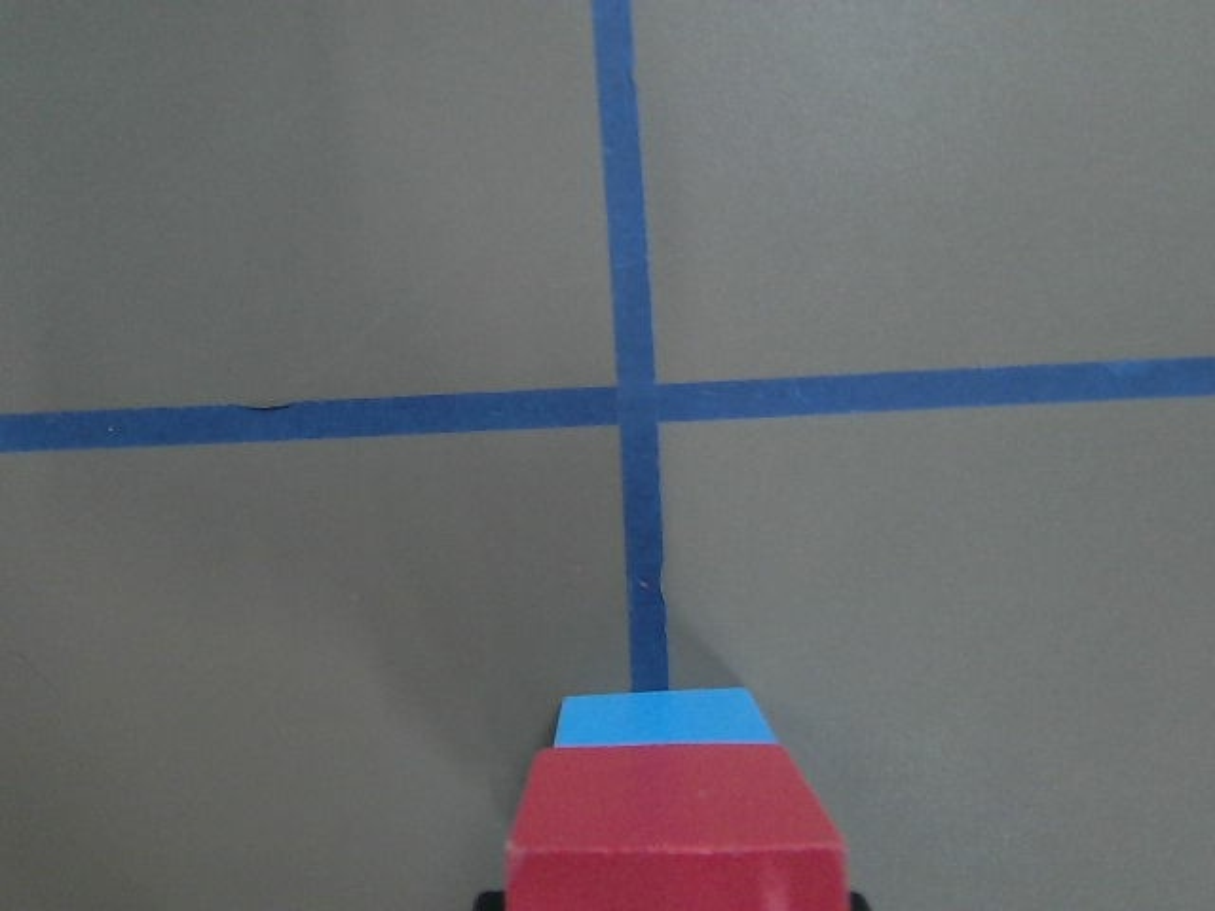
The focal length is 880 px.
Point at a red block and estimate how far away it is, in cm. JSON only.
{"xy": [714, 826], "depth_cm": 14.4}
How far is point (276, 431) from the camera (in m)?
0.23
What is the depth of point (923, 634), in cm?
22.9
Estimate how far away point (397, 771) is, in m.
0.23
